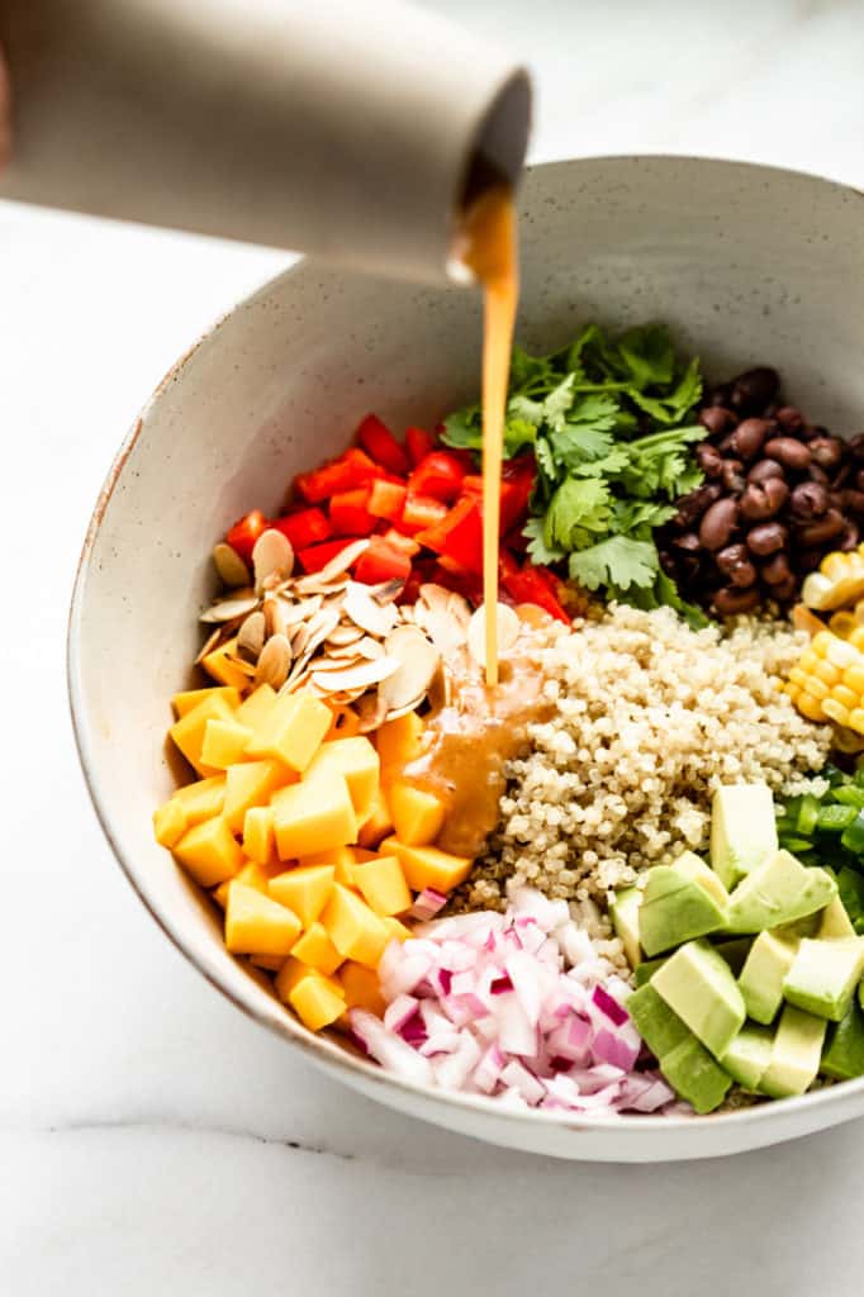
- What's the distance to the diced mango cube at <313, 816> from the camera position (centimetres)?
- Approximately 46 centimetres
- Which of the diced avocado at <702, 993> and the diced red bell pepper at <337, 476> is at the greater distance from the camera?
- The diced red bell pepper
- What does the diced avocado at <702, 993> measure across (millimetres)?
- Approximately 15 millimetres
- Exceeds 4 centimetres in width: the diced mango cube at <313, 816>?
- No
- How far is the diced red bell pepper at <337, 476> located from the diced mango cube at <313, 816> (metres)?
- Approximately 0.11 metres
